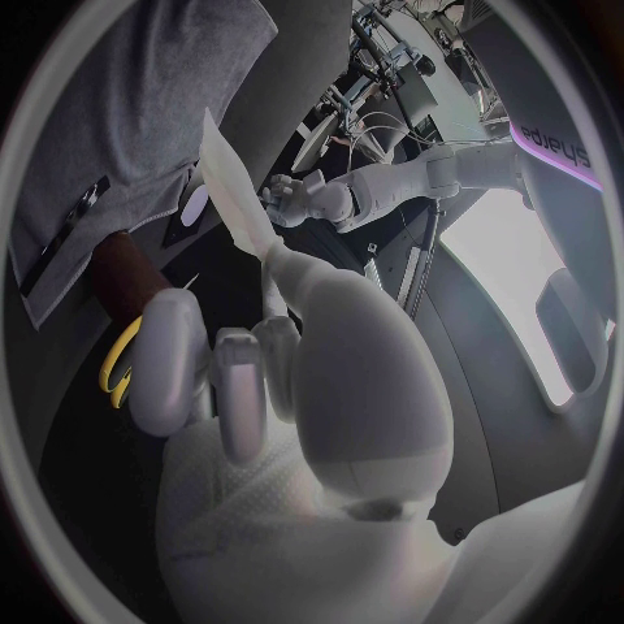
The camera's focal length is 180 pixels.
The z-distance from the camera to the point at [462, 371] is 45.1 inches.
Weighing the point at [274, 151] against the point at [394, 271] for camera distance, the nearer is the point at [274, 151].
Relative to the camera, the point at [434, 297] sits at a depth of 62.3 inches.
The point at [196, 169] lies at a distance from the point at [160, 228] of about 4.2 inches.
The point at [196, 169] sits 8.8 inches from the camera.
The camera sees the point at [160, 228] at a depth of 9.2 inches.
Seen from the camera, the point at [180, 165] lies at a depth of 7.2 inches.
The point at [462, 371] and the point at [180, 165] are 75.4 inches apart.
